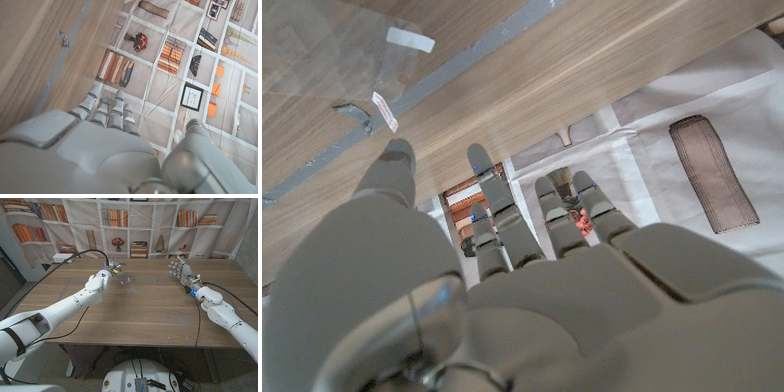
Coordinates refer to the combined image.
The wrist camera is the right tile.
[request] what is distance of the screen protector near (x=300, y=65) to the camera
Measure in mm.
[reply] 128 mm.
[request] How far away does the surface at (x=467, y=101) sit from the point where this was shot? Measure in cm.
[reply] 23.7 cm.
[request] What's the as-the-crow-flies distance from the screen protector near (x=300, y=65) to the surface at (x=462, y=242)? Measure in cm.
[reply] 38.6 cm.
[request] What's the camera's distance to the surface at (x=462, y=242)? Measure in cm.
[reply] 48.0 cm.
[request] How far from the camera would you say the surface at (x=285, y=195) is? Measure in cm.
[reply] 23.6 cm.
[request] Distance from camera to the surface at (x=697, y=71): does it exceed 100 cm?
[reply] No.
